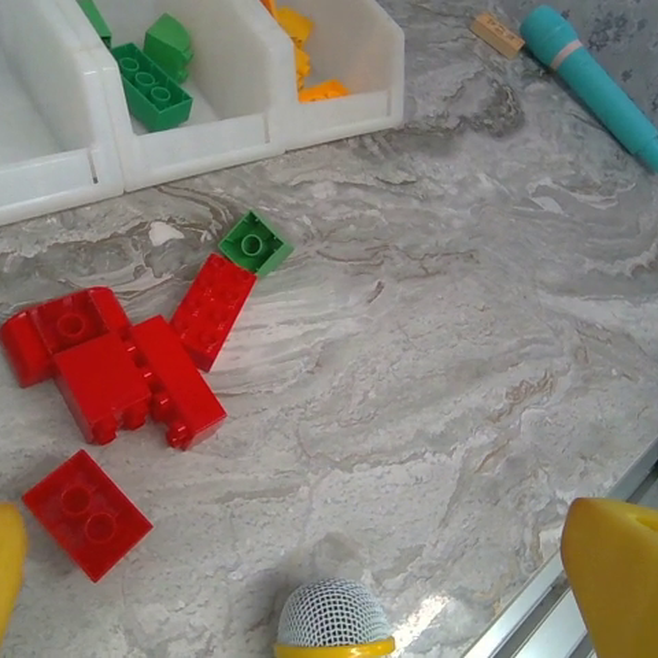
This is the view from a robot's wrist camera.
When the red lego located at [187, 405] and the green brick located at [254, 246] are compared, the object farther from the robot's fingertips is the green brick.
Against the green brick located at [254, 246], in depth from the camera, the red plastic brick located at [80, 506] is closer.
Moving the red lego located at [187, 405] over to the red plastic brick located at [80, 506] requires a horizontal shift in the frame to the left.
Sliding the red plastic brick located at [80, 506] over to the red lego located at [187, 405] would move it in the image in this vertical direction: up.
